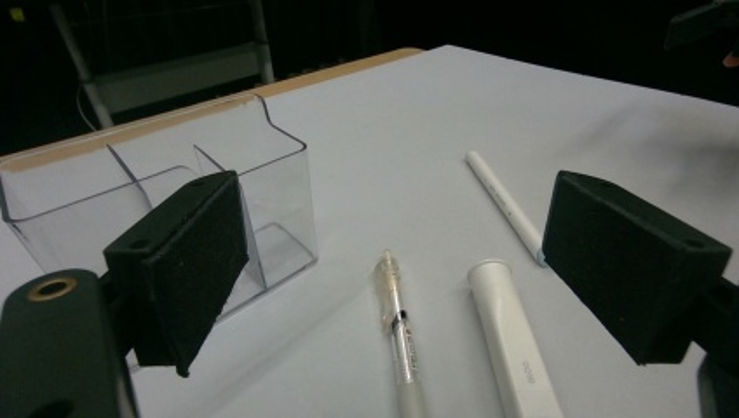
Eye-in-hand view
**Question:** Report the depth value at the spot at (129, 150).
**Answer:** 0.205 metres

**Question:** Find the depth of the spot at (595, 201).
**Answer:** 0.083 metres

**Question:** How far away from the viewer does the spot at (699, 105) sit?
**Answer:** 0.477 metres

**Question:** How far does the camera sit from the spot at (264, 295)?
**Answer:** 0.233 metres

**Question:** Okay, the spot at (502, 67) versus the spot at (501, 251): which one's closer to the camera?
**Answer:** the spot at (501, 251)

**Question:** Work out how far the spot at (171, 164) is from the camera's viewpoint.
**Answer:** 0.223 metres

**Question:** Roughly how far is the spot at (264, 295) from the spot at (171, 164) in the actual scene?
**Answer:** 0.096 metres

